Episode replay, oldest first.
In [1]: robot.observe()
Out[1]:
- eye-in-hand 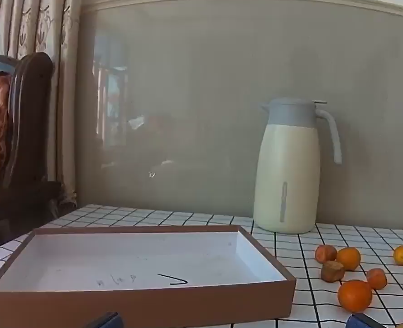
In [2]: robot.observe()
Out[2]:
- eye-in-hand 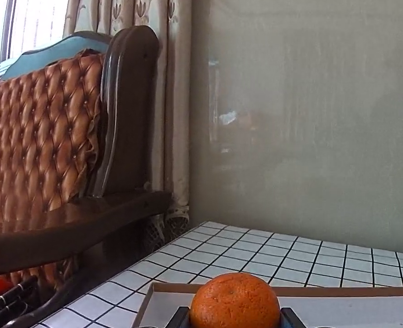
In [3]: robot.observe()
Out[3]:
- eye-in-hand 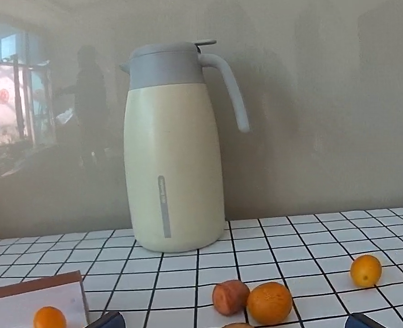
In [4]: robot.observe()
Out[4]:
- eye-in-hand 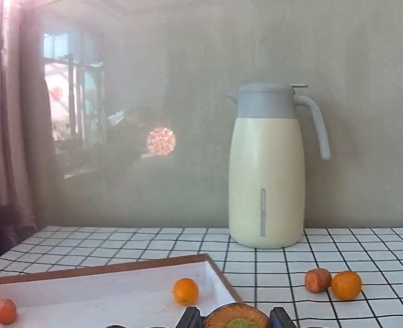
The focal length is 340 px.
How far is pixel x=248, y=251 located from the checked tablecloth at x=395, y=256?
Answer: 9.8 inches
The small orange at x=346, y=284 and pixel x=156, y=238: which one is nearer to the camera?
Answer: The small orange at x=346, y=284
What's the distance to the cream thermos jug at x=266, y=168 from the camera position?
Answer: 20.7 inches
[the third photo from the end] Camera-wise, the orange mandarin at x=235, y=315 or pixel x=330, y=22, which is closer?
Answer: The orange mandarin at x=235, y=315
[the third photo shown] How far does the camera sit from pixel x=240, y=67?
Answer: 21.0 inches
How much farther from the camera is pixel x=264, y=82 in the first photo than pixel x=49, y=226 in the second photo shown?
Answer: 14.7 inches
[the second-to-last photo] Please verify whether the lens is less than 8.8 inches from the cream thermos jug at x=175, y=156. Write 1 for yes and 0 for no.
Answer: 0
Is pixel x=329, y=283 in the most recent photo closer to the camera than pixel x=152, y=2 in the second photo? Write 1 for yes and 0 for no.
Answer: 1
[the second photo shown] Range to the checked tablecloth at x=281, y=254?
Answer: 20.3 inches
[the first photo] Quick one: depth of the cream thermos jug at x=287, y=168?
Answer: 25.2 inches
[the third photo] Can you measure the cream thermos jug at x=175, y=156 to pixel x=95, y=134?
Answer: 8.2 inches
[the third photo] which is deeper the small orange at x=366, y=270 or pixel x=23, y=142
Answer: Pixel x=23, y=142
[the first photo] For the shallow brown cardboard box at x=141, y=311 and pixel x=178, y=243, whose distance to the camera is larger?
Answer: Pixel x=178, y=243
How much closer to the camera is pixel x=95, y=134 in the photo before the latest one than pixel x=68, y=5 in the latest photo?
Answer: 5.5 inches
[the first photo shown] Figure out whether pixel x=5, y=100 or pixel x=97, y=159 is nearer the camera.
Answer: Pixel x=5, y=100
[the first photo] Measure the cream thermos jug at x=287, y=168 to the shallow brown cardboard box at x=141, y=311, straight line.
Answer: 16.8 inches
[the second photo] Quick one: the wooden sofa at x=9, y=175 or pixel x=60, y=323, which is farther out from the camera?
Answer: The wooden sofa at x=9, y=175
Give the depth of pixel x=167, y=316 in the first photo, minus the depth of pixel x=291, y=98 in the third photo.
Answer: -8.9 inches
